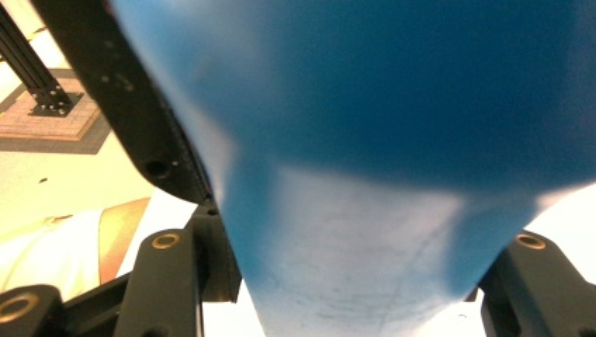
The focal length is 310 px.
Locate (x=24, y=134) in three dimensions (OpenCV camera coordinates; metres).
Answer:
(-1.242, -0.155, 1.379)

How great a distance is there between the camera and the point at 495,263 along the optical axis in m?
0.072

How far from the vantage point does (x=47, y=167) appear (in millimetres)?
1269

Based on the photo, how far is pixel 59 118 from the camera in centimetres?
145.9

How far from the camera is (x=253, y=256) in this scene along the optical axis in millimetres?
68

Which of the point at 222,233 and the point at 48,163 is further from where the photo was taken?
the point at 48,163

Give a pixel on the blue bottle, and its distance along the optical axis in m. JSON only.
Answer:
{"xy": [366, 141], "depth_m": 0.040}

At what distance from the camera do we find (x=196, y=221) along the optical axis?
0.083m

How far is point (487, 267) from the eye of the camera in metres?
0.070

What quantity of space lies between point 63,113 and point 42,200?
0.533m

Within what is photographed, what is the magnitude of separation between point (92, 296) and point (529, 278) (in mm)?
95

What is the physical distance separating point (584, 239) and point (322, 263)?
0.410m

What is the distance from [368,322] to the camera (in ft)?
0.248

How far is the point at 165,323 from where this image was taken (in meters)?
0.054

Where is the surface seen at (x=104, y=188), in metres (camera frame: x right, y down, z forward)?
(-0.777, 0.084, 1.223)

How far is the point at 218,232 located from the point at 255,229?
0.026 m

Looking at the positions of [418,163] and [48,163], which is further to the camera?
[48,163]

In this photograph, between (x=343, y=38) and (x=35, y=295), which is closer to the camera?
(x=343, y=38)
